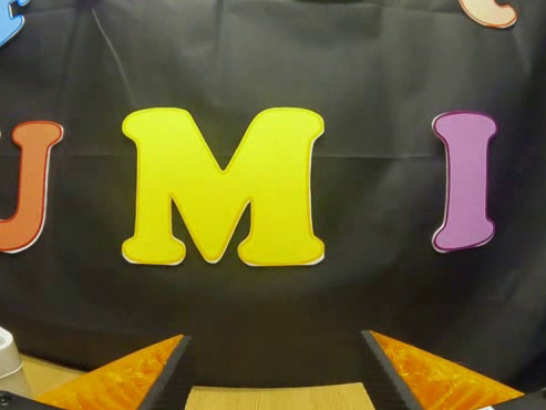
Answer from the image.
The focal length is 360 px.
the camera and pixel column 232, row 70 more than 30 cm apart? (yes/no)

Yes.

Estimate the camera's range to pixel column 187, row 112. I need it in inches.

24 in.

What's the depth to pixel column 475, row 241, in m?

0.64 m.

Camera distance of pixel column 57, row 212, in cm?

58 cm.

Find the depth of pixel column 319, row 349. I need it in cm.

66 cm.

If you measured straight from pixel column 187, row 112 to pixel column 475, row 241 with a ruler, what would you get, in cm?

64 cm.

